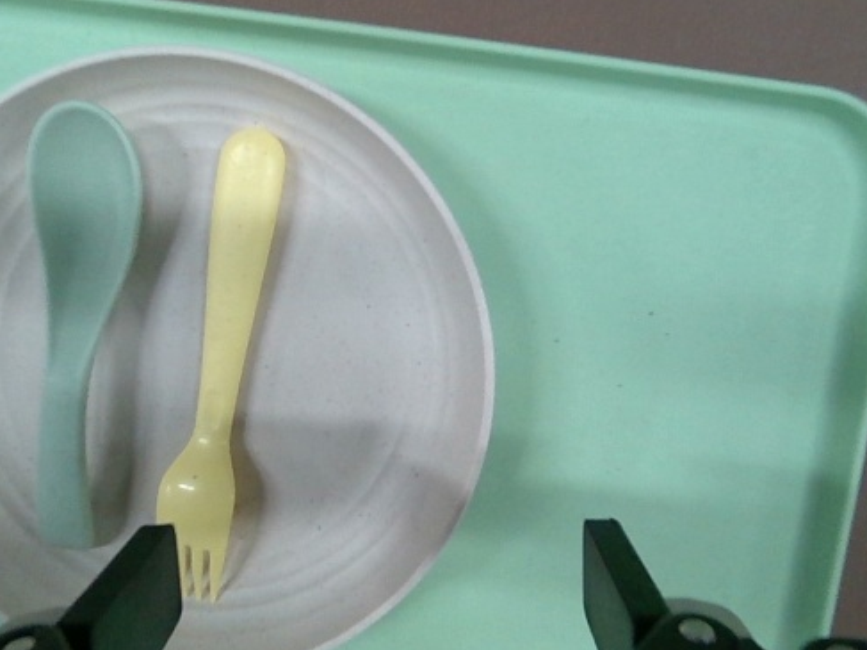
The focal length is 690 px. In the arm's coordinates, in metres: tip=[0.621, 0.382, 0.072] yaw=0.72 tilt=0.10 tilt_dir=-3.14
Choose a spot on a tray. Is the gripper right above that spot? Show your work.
Tray: pixel (686, 237)
Spot straight below the gripper: (409, 454)
Gap right in the picture ≈ 0.091 m
Gap up in the picture ≈ 0.072 m
Picture right, in the arm's axes = (cos(yaw), sin(yaw)) = (cos(0.72), sin(0.72)) = (0.752, 0.659)
Picture up, in the arm's axes = (-sin(yaw), cos(yaw)) = (-0.659, 0.752)
Move = gap right × picture right + gap up × picture up = 0.091 × (0.752, 0.659) + 0.072 × (-0.659, 0.752) = (0.021, 0.114) m
New position = tip + move = (0.621, 0.382) + (0.021, 0.114) = (0.642, 0.496) m
Distance to move = √(0.021² + 0.114²) = 0.116 m
Lined up (within 0.02 m)? 0.116 ≥ 0.02, so no
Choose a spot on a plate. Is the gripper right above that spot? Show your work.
Plate: pixel (362, 424)
Spot straight below the gripper: (409, 454)
Gap right in the picture ≈ -0.016 m
Gap up in the picture ≈ 0.010 m
Picture right, in the arm's axes = (cos(yaw), sin(yaw)) = (cos(0.72), sin(0.72)) = (0.752, 0.659)
Picture up, in the arm's axes = (-sin(yaw), cos(yaw)) = (-0.659, 0.752)
Move = gap right × picture right + gap up × picture up = -0.016 × (0.752, 0.659) + 0.010 × (-0.659, 0.752) = (-0.019, -0.003) m
New position = tip + move = (0.621, 0.382) + (-0.019, -0.003) = (0.602, 0.379) m
Distance to move = √((-0.019)² + (-0.003)²) = 0.019 m
Lined up (within 0.02 m)? 0.019 < 0.02, so yes
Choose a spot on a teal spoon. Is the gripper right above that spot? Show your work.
Teal spoon: pixel (86, 184)
Spot straight below the gripper: (409, 454)
Gap right in the picture ≈ -0.097 m
Gap up in the picture ≈ 0.090 m
Picture right, in the arm's axes = (cos(yaw), sin(yaw)) = (cos(0.72), sin(0.72)) = (0.752, 0.659)
Picture up, in the arm's axes = (-sin(yaw), cos(yaw)) = (-0.659, 0.752)
Move = gap right × picture right + gap up × picture up = -0.097 × (0.752, 0.659) + 0.090 × (-0.659, 0.752) = (-0.132, 0.004) m
New position = tip + move = (0.621, 0.382) + (-0.132, 0.004) = (0.489, 0.386) m
Distance to move = √((-0.132)² + 0.004²) = 0.132 m
Lined up (within 0.02 m)? 0.132 ≥ 0.02, so no
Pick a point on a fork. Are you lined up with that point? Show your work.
Fork: pixel (196, 492)
Spot straight below the gripper: (409, 454)
Gap right in the picture ≈ -0.069 m
Gap up in the picture ≈ -0.009 m
Picture right, in the arm's axes = (cos(yaw), sin(yaw)) = (cos(0.72), sin(0.72)) = (0.752, 0.659)
Picture up, in the arm's axes = (-sin(yaw), cos(yaw)) = (-0.659, 0.752)
Move = gap right × picture right + gap up × picture up = -0.069 × (0.752, 0.659) + (-0.009) × (-0.659, 0.752) = (-0.046, -0.052) m
New position = tip + move = (0.621, 0.382) + (-0.046, -0.052) = (0.575, 0.330) m
Distance to move = √((-0.046)² + (-0.052)²) = 0.069 m
Lined up (within 0.02 m)? 0.069 ≥ 0.02, so no
